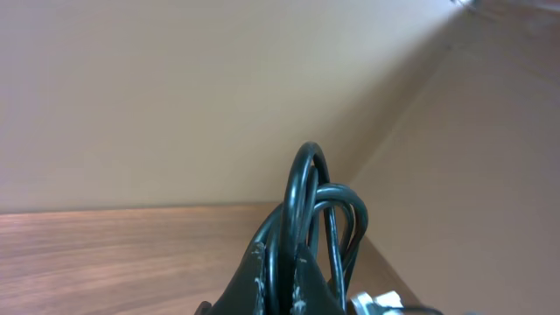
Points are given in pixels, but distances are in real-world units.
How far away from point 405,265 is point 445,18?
0.73 meters

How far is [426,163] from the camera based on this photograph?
2.836 feet

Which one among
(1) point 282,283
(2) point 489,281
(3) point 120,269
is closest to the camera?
(1) point 282,283

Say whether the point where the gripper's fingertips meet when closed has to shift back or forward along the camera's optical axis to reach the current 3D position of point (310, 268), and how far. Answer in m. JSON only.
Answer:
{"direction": "back", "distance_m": 0.021}

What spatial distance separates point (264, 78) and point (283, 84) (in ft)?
0.18

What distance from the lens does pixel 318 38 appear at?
0.60 metres

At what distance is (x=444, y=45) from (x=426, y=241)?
1.920ft

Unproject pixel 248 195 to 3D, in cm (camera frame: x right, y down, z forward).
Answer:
(-9.5, 10.9, 83.0)

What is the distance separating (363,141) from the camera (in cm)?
94.6

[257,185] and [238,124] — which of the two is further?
[257,185]

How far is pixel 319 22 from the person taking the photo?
579 millimetres

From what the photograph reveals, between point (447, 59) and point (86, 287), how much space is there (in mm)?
1042

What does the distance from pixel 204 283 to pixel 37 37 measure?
1.624 ft

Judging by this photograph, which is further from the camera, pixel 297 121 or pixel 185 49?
pixel 297 121

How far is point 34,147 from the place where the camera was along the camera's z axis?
0.47 m

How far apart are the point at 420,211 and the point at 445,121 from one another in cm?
28.1

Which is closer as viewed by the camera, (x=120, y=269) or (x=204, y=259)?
(x=120, y=269)

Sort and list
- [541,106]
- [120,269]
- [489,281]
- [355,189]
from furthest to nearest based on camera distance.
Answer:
[355,189], [489,281], [541,106], [120,269]

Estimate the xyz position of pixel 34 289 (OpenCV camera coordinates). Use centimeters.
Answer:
(-38.5, 20.5, 43.9)

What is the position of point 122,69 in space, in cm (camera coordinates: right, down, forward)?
(-25.6, -14.3, 45.5)

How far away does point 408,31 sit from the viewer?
0.72m

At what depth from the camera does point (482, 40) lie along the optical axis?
0.78 m

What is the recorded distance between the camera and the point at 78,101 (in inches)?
17.88

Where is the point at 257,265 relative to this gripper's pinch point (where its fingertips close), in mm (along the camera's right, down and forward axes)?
(-5, -5, -20)

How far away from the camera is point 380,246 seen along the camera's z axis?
959 millimetres

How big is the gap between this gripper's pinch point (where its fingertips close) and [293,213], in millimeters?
16

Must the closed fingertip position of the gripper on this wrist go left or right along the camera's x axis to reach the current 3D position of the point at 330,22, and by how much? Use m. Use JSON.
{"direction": "right", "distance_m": 0.105}
